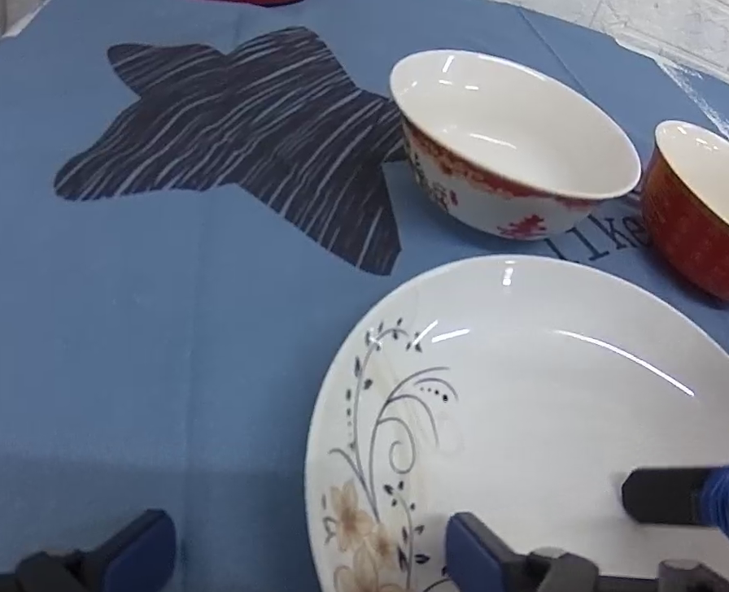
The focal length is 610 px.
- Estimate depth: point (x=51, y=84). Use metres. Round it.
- 0.29 metres or so.
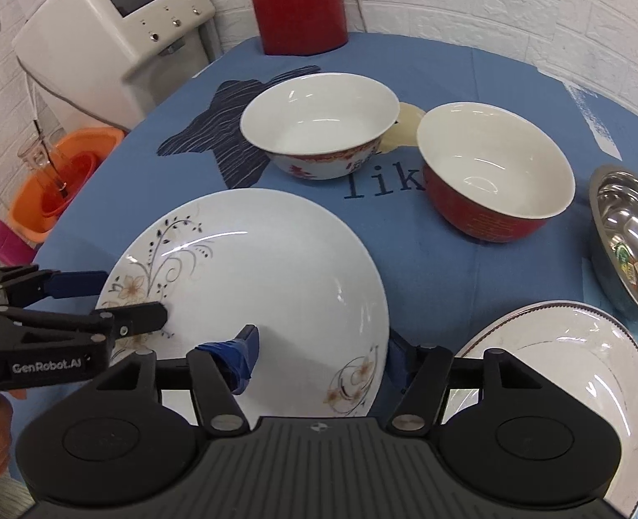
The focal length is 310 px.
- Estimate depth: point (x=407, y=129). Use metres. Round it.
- 0.25 metres or so.
